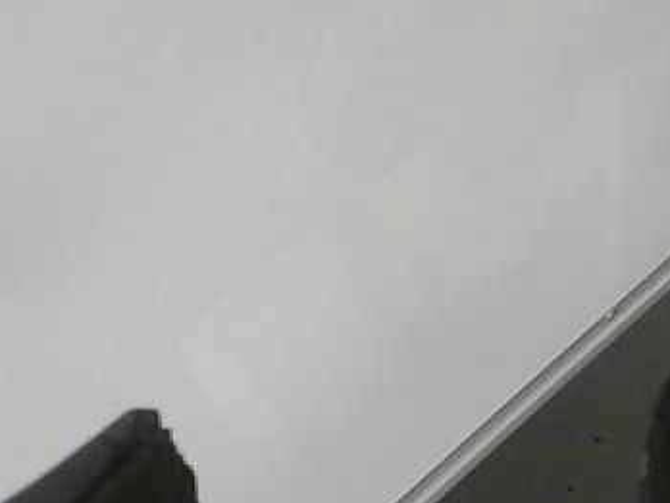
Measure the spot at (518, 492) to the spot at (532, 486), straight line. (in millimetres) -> 18 mm.
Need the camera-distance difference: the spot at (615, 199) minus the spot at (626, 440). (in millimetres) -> -671 mm.
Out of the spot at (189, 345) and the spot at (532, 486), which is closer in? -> The spot at (189, 345).
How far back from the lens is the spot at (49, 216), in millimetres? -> 344 mm.
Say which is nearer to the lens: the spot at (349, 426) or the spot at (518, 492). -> The spot at (349, 426).
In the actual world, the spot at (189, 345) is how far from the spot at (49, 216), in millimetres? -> 77 mm.
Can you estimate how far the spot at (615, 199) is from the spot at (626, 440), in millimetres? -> 751 mm.
